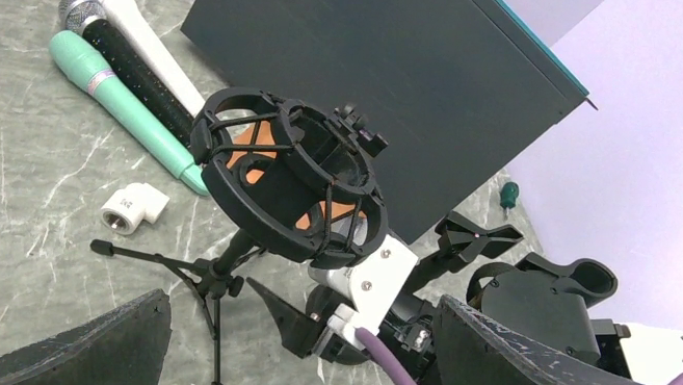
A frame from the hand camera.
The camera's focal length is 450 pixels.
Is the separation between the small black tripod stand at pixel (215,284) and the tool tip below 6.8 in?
No.
